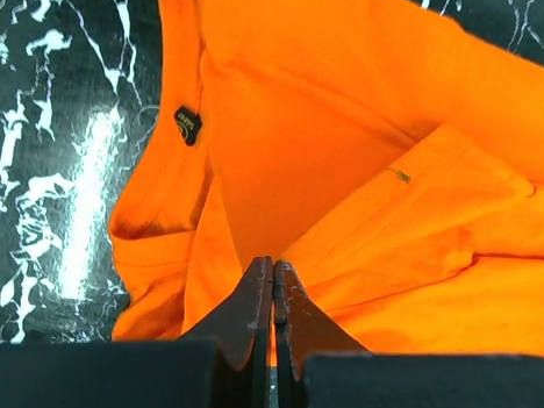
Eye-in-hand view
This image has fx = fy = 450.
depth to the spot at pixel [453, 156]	26.4 centimeters
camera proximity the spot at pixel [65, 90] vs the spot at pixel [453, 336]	The spot at pixel [65, 90]
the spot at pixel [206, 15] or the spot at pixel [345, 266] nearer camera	The spot at pixel [206, 15]
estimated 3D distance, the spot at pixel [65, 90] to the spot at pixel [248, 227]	12.4 centimeters
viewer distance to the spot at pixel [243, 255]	25.1 centimeters
